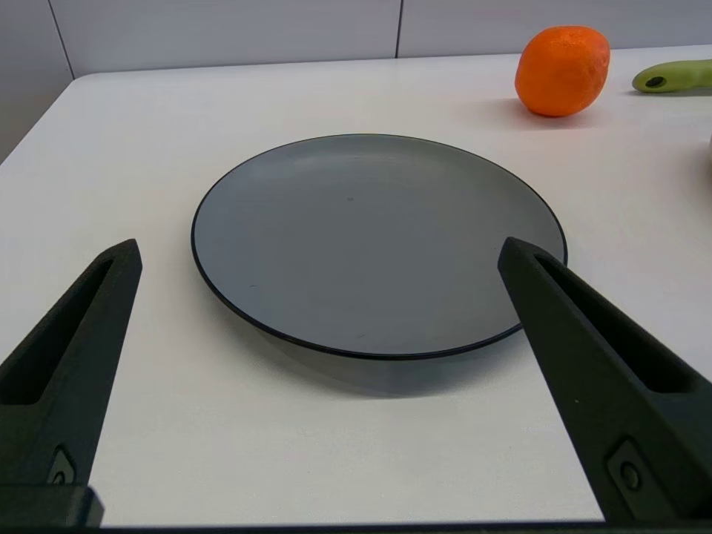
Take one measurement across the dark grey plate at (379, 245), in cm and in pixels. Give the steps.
Actual size ≈ 21.5 cm
Edge pixels: (192, 246), (566, 246)
Size in the image = 566 − 192 = 374 px
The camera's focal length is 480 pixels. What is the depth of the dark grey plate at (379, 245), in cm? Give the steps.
Distance = focal length × actual size / size in the image = 480 × 21.5 / 374 = 27.6 cm
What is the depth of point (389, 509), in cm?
18.8
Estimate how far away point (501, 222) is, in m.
0.306
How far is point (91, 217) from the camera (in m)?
0.348
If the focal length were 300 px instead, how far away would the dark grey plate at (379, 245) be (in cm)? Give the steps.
Distance = focal length × actual size / size in the image = 300 × 21.5 / 374 = 17.2 cm
